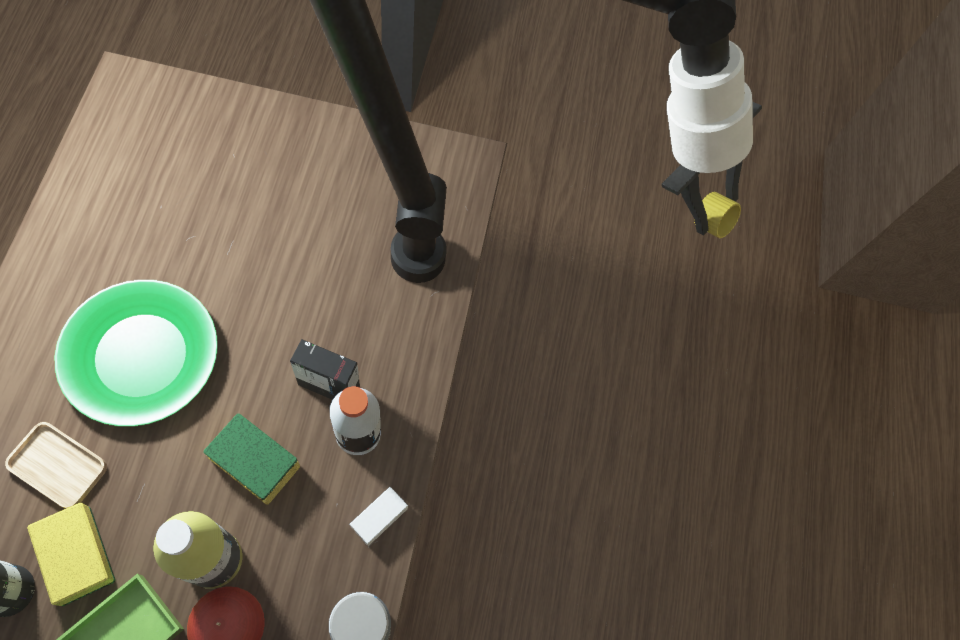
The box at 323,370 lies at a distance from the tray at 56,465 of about 32.5 centimeters.
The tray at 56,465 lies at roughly 94.0 centimeters from the camera.
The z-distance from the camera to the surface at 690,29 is 69.0 centimeters.
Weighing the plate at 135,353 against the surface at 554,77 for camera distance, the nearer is the plate at 135,353.
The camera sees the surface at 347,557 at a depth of 93.6 centimeters.
